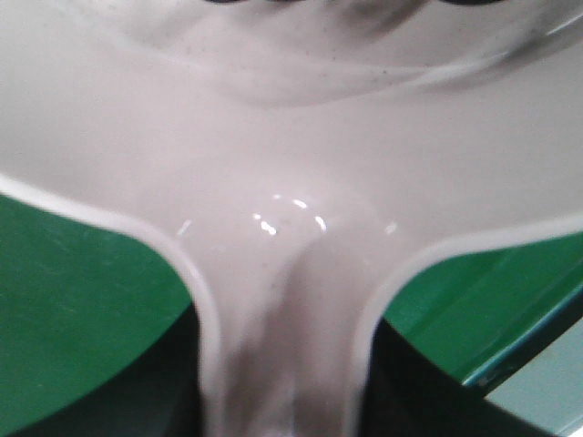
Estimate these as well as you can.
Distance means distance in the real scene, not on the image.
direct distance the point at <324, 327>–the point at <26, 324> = 0.150 m.
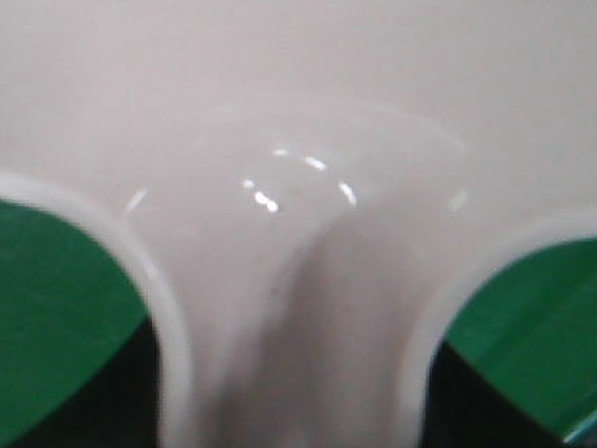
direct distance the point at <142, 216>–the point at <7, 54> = 0.034 m.
